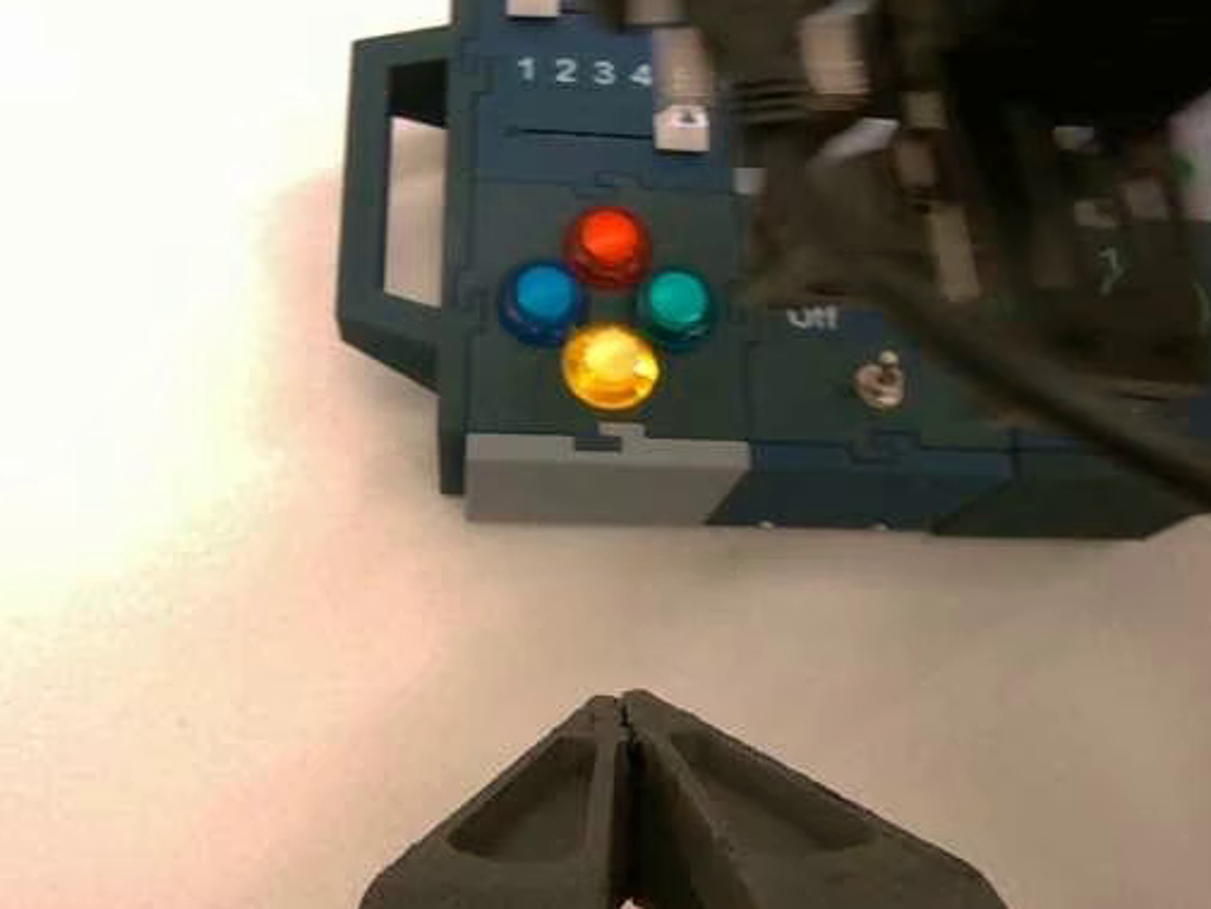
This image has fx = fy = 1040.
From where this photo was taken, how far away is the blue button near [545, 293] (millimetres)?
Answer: Roughly 364 mm.
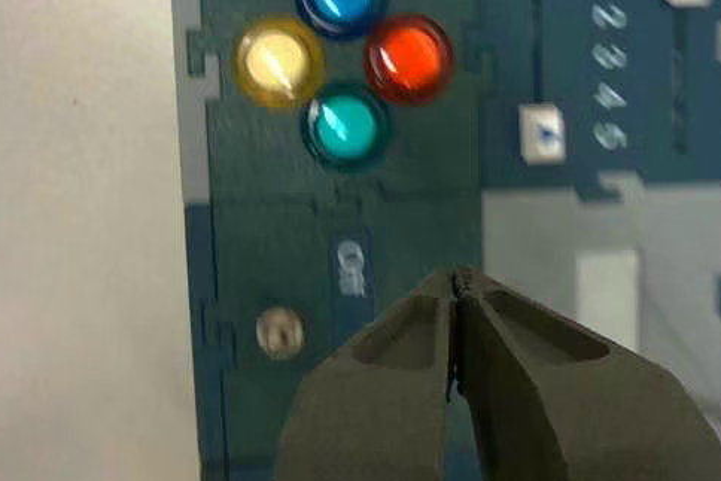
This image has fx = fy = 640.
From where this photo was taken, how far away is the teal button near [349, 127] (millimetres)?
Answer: Roughly 223 mm.
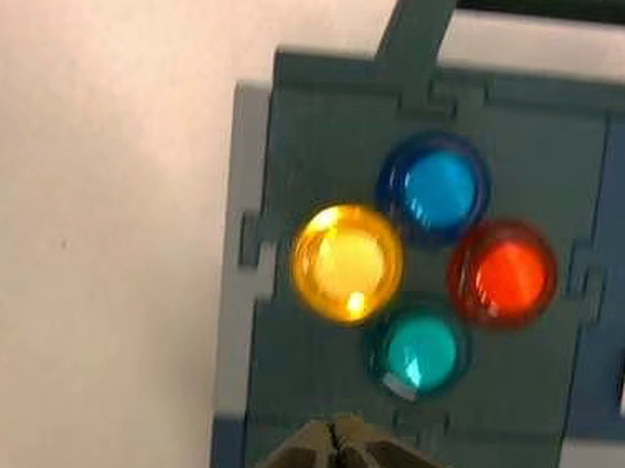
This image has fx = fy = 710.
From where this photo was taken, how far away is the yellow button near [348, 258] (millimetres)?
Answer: Roughly 202 mm.
